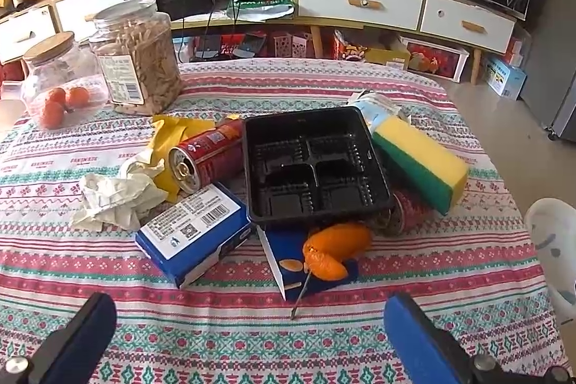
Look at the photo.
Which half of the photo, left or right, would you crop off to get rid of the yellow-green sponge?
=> right
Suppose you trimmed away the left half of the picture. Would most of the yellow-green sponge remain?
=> yes
